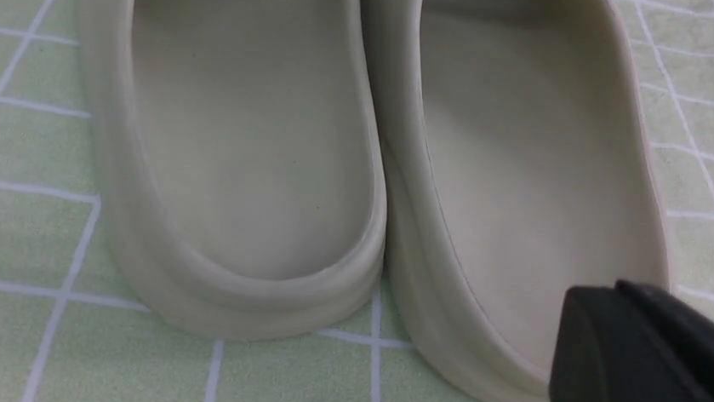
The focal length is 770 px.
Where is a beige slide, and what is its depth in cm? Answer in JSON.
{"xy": [527, 209], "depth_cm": 26.8}
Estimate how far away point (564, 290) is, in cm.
24.5
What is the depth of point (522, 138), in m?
0.294
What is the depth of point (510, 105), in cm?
30.6
